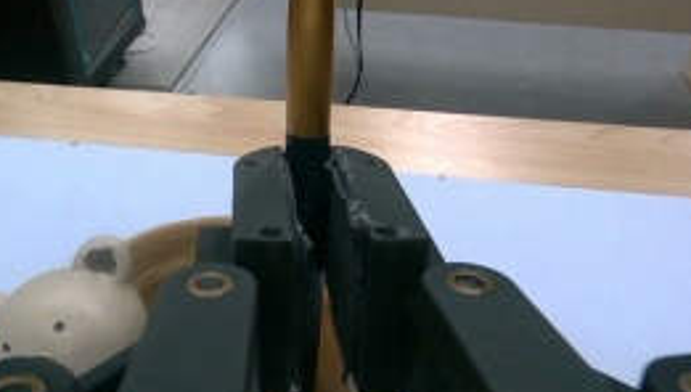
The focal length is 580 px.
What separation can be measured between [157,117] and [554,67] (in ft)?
5.923

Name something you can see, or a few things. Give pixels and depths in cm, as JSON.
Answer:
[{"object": "brush", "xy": [308, 22], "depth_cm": 10.1}, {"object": "round wooden cup", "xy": [170, 245], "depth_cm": 14.7}]

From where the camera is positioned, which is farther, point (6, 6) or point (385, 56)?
point (385, 56)

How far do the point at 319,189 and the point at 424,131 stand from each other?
0.906 ft

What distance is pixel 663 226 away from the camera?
0.917 feet

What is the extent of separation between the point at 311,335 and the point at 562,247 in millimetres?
186

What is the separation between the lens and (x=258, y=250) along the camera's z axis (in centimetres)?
7.9

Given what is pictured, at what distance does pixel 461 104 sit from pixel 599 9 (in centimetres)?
47.4

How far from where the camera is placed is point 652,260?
26.1 centimetres

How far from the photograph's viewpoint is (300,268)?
0.087 m

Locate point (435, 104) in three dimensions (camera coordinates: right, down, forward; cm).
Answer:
(25.6, -26.5, 173.7)

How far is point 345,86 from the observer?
1.735 m

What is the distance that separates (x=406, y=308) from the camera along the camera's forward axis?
3.26 inches

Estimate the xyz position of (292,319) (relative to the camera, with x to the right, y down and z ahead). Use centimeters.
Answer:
(-0.8, 1.8, 8.3)

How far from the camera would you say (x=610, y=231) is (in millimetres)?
274

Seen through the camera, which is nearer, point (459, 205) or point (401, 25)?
point (459, 205)

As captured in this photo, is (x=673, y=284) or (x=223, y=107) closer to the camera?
(x=673, y=284)

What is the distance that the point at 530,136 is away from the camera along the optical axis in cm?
37.4
